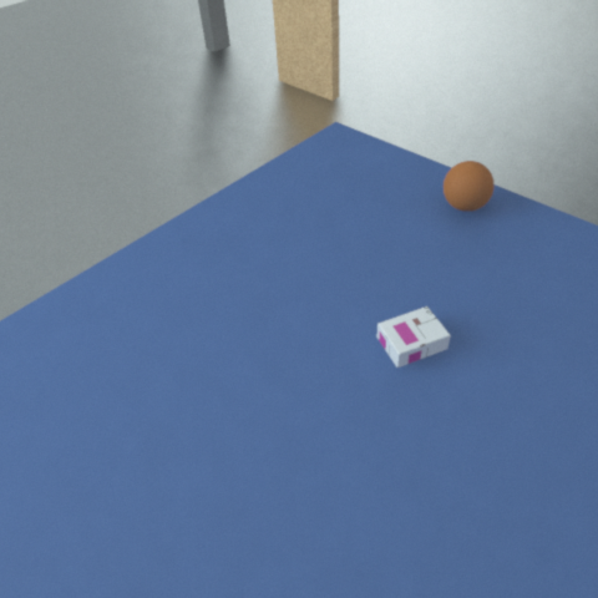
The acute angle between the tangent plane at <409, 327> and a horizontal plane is 0°.
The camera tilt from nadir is 45°.
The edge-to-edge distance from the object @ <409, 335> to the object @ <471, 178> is 18.9 cm.
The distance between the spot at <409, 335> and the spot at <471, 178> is 25.0 cm.
